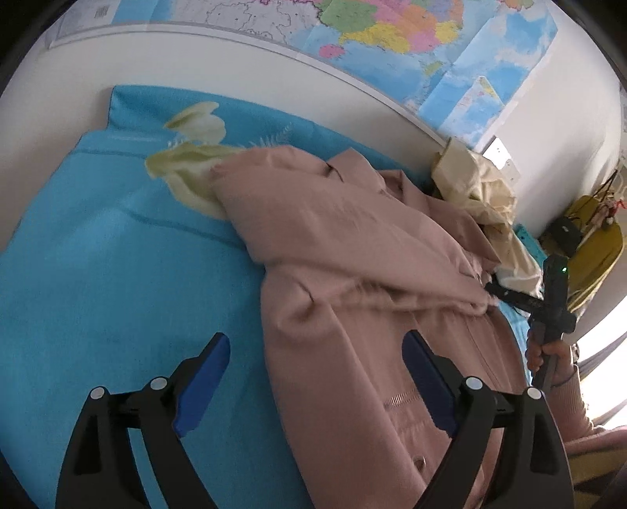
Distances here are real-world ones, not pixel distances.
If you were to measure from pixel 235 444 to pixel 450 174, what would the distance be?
0.448 m

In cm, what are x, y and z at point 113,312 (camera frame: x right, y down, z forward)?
(-11.3, 2.3, 10.3)

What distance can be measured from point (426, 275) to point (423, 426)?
0.141 m

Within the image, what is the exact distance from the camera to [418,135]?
0.392 metres

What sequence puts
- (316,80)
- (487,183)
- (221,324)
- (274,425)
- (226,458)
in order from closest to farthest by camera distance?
1. (226,458)
2. (274,425)
3. (221,324)
4. (316,80)
5. (487,183)

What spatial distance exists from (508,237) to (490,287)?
0.456ft

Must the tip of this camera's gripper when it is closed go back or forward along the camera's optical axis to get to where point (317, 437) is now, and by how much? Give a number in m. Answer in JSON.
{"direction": "back", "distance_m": 0.031}

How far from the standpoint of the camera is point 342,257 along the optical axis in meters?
0.176

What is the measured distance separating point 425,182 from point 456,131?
0.468ft

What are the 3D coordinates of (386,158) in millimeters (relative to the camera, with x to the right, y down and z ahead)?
(143, -218, 422)

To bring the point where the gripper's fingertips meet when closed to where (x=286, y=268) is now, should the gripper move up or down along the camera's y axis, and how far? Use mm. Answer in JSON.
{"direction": "up", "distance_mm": 37}

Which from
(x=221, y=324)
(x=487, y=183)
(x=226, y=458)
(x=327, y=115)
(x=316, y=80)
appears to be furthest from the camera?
(x=487, y=183)

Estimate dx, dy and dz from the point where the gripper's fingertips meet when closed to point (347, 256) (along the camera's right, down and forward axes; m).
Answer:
(0.026, -0.046, 0.048)

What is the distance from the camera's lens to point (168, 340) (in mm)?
114

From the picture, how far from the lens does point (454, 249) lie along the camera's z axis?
275mm

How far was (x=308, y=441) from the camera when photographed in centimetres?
10.0

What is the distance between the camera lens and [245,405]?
0.113 m

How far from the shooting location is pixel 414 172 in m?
0.462

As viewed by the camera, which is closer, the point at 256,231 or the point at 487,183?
the point at 256,231

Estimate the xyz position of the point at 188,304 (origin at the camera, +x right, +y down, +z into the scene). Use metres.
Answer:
(-0.074, 0.020, 0.133)

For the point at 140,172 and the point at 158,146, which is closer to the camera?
the point at 140,172

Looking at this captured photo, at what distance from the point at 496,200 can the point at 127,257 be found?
0.717 meters

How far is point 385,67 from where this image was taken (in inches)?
10.84

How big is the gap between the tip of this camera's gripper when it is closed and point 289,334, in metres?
0.012

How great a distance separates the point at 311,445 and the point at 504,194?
26.66 inches

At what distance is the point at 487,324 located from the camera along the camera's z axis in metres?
0.278

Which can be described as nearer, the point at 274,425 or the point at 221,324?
the point at 274,425
